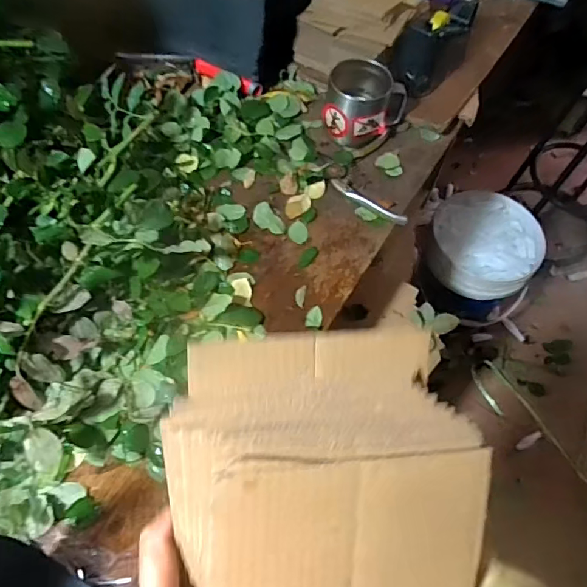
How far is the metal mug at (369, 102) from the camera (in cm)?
77.4
